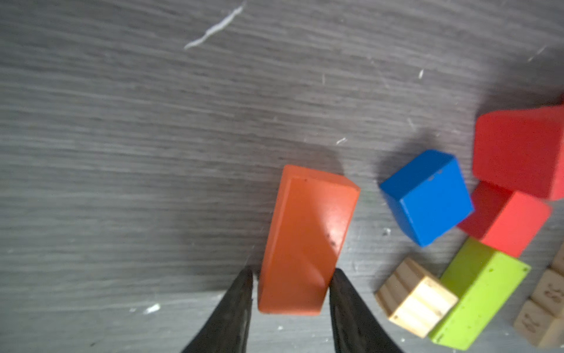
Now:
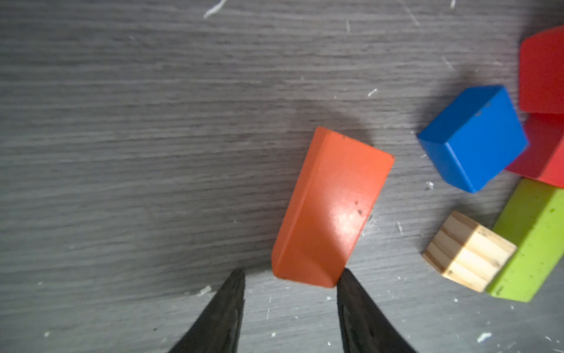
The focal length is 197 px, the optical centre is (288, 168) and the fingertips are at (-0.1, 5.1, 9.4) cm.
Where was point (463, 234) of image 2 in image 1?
[411, 281]
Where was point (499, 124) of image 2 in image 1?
[449, 189]
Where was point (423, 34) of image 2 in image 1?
[392, 96]
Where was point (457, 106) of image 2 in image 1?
[415, 166]
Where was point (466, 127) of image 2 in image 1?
[419, 188]
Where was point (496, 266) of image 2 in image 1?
[438, 315]
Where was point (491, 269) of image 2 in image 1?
[434, 317]
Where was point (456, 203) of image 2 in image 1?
[410, 250]
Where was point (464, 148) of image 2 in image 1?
[417, 206]
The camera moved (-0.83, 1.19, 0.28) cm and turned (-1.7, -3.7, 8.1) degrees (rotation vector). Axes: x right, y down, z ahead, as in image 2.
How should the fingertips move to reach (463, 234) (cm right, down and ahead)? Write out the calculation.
In image 1: (411, 281)
Lens distortion: small, but non-square pixels can throw off triangulation
Depth ≈ 9.5 cm
Right of the camera ≈ 8.5 cm
Down from the camera ≈ 3.0 cm
Offset = (right, down, depth) - fingertips = (8.5, 3.0, 9.5) - (-0.1, 5.1, 9.4) = (8.6, -2.1, 0.1) cm
Between the fingers? no
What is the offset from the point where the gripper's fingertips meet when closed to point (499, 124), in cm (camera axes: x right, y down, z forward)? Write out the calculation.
In image 1: (449, 189)
Lens distortion: small, but non-square pixels can throw off triangulation
Depth ≈ 7.7 cm
Right of the camera = (x - centre x) × depth / focal length = (499 - 288) × 7.7 / 197 = 8.2 cm
Down from the camera = (y - centre y) × depth / focal length = (124 - 168) × 7.7 / 197 = -1.7 cm
Offset = (right, down, depth) - fingertips = (8.2, -1.7, 7.7) - (-0.1, 5.1, 9.4) = (8.3, -6.8, -1.7) cm
Between the fingers? no
